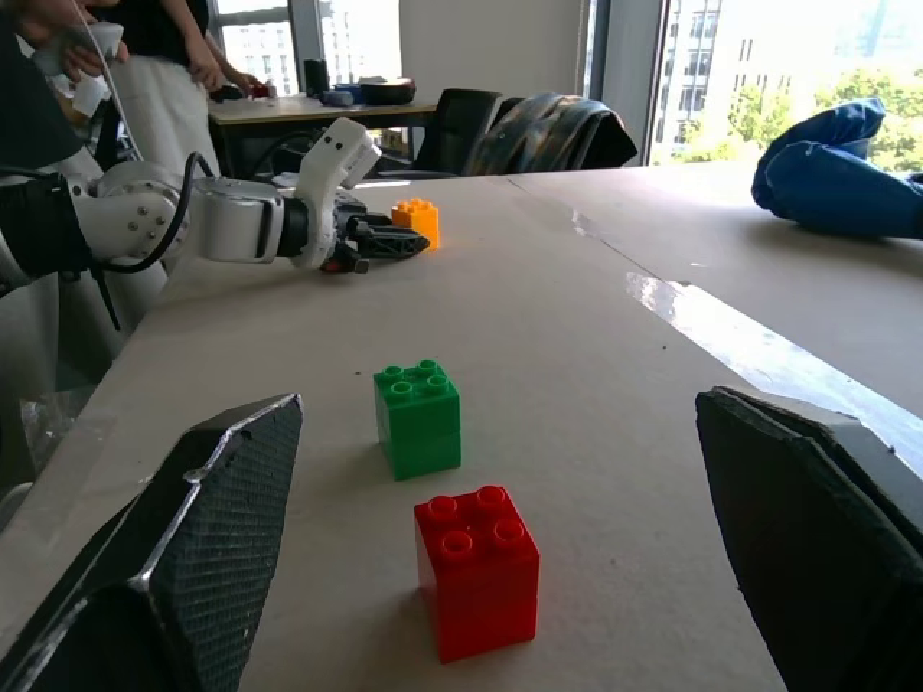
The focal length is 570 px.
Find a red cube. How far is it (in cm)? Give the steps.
Location: (476, 547)
Opposite edges: (460, 497), (500, 646)
Apparent span = sqrt((500 - 460)**2 + (646 - 497)**2) = 154 px
Actual span ~ 4.6 cm
Depth = focal length * actual span / apparent span = 570 * 4.6 / 154 = 17.0 cm
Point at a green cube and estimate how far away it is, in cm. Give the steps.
Location: (418, 410)
Opposite edges: (410, 368), (428, 472)
Apparent span = sqrt((428 - 410)**2 + (472 - 368)**2) = 106 px
Actual span ~ 4.7 cm
Depth = focal length * actual span / apparent span = 570 * 4.7 / 106 = 25.3 cm
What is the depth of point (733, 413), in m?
0.087
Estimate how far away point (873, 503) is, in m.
0.062
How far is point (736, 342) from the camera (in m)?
0.340
